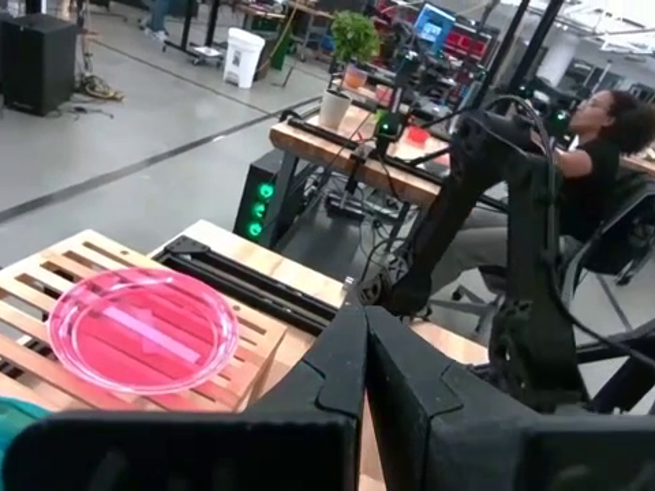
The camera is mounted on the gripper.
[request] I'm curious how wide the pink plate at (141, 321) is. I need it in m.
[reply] Approximately 0.152 meters.
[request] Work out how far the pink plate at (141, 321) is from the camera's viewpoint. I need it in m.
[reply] Approximately 0.401 meters.
